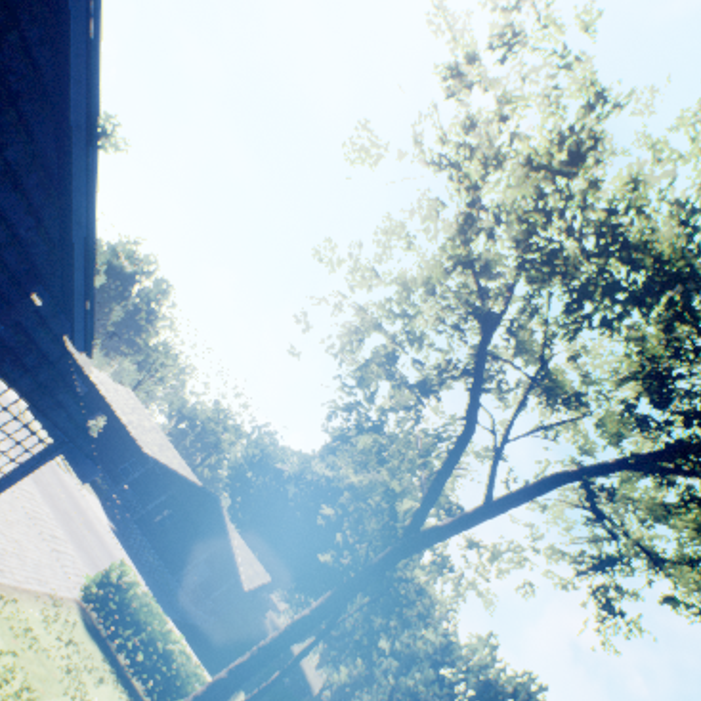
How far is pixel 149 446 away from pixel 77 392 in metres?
41.4

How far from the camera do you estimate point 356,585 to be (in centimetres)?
1531

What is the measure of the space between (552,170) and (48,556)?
58.3 feet

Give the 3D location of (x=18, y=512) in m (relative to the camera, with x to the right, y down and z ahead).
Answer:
(-10.71, 5.26, 18.10)

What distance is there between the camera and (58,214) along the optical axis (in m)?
6.40

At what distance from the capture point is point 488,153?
57.9 feet

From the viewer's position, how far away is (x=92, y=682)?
13667 millimetres

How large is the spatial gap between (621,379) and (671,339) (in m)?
1.63

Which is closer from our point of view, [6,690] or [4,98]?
[4,98]

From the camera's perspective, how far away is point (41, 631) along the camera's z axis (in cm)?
1286

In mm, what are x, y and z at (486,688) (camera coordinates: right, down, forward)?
(17187, 43655, 75401)

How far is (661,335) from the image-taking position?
54.4 feet

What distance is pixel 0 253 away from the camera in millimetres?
6194

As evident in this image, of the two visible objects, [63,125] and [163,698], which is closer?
[63,125]

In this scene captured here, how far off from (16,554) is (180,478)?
86.1 feet

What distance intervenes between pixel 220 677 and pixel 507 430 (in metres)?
9.40

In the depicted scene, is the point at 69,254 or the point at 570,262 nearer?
the point at 69,254

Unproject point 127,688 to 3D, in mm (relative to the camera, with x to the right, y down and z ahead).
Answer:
(-6431, 9757, 15862)

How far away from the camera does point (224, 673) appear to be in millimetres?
14200

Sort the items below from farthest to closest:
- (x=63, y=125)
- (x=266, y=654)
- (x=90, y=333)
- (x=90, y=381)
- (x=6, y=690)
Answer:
(x=90, y=381) → (x=266, y=654) → (x=6, y=690) → (x=90, y=333) → (x=63, y=125)

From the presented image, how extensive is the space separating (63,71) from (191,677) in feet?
56.9

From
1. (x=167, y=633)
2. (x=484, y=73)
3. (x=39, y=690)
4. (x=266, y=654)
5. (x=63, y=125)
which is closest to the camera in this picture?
(x=63, y=125)

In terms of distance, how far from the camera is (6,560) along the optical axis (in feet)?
46.0
